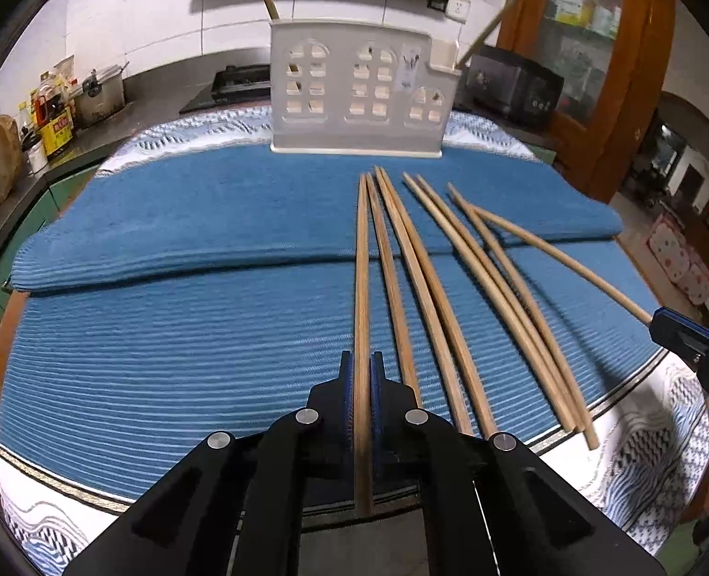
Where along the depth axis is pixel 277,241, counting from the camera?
about 7 in
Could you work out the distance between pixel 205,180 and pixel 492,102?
about 34 in
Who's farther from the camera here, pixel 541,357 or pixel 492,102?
pixel 492,102
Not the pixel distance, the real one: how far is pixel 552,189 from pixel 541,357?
about 11 in
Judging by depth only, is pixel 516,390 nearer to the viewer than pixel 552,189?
yes
